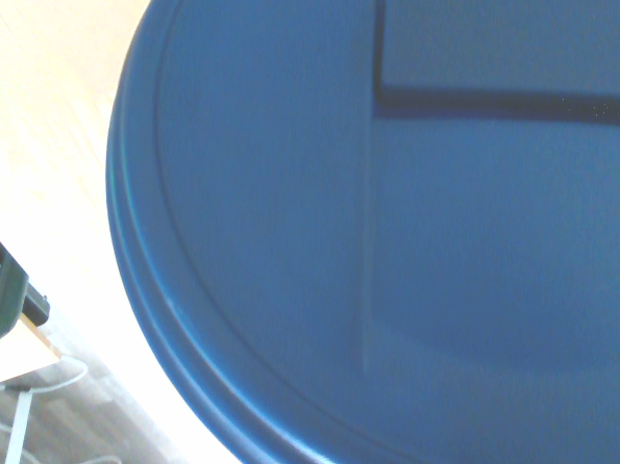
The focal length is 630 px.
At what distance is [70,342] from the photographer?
1.931 metres

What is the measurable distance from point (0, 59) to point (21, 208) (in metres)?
0.111

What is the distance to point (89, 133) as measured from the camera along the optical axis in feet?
1.296

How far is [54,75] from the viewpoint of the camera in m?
0.365

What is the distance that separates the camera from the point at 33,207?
1.407 feet

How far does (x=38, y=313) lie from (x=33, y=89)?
0.844m

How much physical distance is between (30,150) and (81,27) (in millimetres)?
93

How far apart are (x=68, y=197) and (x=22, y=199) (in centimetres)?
2.9

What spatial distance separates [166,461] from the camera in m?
2.512

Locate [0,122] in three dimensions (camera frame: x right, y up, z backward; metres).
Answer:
(-0.184, 0.066, -0.381)

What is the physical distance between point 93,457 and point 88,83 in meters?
2.358

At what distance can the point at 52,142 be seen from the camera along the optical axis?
1.299ft

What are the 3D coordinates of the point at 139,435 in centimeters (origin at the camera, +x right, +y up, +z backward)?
(-62.8, -75.0, -234.8)

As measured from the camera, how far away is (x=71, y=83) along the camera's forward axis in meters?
0.370

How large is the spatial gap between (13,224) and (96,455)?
222.2 centimetres

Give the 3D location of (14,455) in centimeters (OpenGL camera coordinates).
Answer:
(-100.2, -75.8, -216.7)

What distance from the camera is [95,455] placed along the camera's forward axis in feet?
7.875

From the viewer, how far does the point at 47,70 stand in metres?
0.362
